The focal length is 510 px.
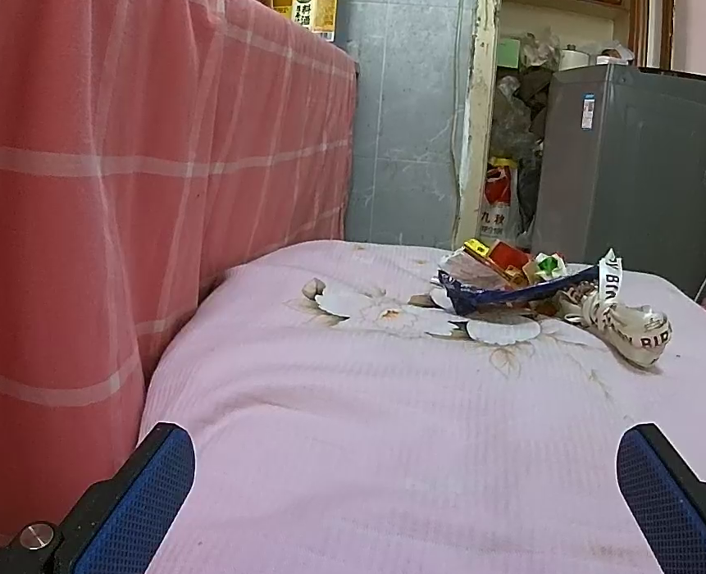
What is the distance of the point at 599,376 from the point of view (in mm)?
277

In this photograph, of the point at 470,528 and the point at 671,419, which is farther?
the point at 671,419

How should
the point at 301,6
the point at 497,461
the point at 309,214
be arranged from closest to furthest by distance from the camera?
the point at 497,461 → the point at 309,214 → the point at 301,6

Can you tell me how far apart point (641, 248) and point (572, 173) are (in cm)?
30.1

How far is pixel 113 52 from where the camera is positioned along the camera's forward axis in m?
0.195

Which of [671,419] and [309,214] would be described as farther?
[309,214]

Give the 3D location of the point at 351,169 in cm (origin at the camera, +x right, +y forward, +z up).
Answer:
(-0.5, 92.5, 22.0)

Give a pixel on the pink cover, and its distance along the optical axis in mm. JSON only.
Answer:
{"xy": [398, 511], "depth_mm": 193}

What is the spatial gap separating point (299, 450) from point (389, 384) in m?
0.070

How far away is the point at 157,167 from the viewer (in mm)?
273

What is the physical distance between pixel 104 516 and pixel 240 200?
1.279 ft

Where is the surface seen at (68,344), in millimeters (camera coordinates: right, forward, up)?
(-131, 203, -26)

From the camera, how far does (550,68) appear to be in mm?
1794

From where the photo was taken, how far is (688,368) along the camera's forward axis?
28.7 cm

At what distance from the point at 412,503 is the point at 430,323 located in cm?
17.3

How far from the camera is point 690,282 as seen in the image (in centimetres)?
124.4

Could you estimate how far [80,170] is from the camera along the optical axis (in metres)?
0.188

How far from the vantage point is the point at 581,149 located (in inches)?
50.64
